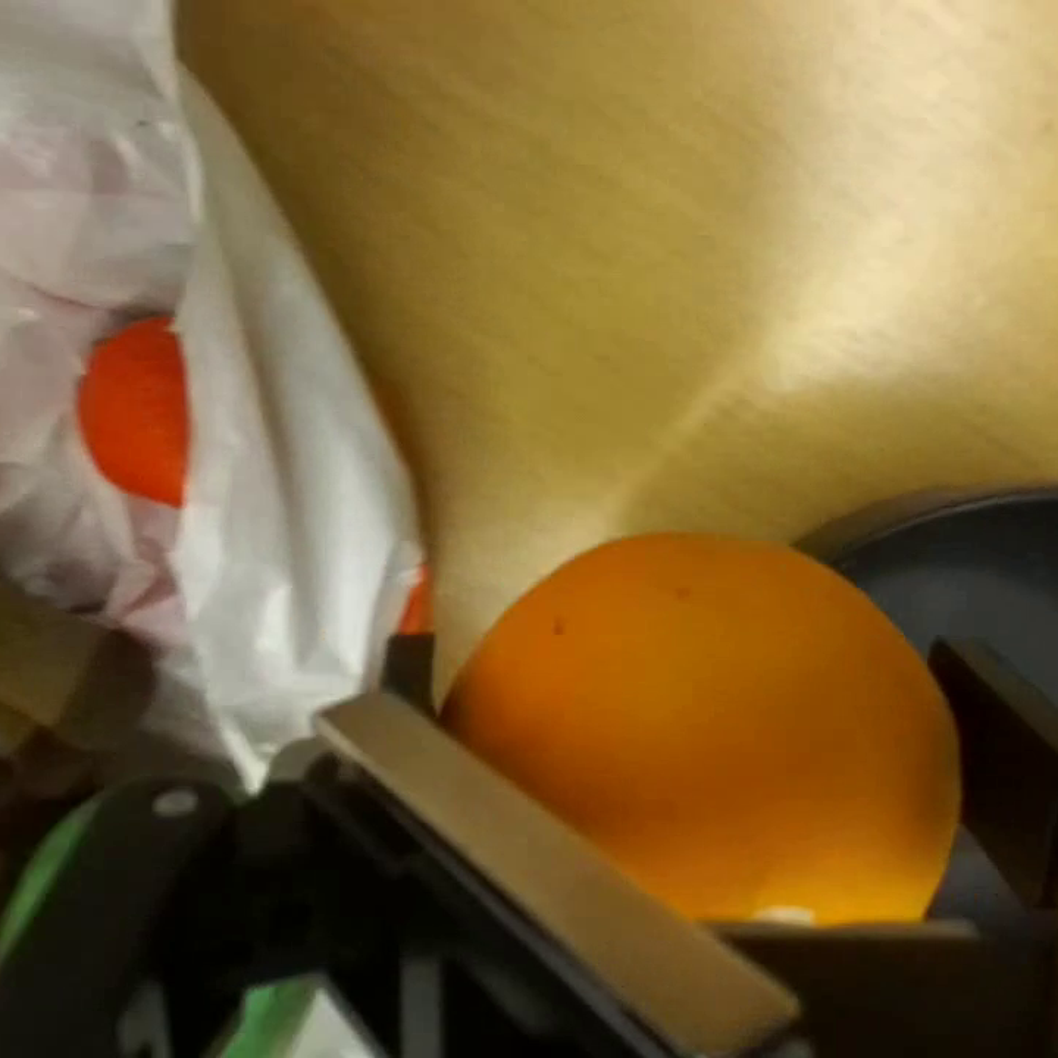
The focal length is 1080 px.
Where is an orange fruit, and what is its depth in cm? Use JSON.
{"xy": [698, 695], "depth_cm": 12.4}
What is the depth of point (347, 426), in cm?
25.6
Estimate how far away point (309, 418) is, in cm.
25.2
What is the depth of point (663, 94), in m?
0.254
